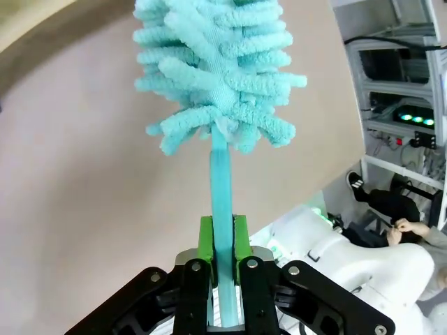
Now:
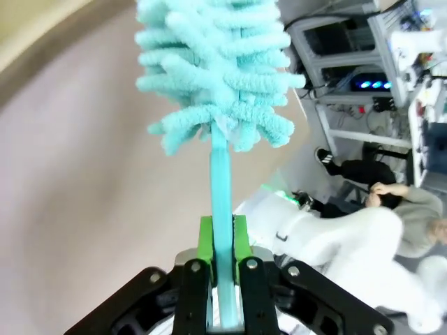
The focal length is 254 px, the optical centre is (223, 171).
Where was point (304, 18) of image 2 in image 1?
[361, 38]
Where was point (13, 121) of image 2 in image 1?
[59, 76]
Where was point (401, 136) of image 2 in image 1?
[431, 175]
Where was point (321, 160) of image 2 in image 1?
[351, 183]
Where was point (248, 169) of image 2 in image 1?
[297, 180]
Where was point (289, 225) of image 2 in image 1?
[323, 246]
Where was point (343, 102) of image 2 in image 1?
[383, 130]
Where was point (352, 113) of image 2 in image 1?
[389, 143]
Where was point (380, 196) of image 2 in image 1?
[402, 233]
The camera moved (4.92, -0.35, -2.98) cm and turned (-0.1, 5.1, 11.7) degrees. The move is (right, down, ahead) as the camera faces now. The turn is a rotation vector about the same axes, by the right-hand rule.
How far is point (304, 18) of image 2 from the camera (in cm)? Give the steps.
Match in image 1: (361, 38)
Lens distortion: too large to triangulate
Estimated depth: about 128.8 cm
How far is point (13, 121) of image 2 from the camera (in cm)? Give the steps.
Match in image 1: (59, 76)
Lens distortion: too large to triangulate
Estimated depth: about 27.8 cm
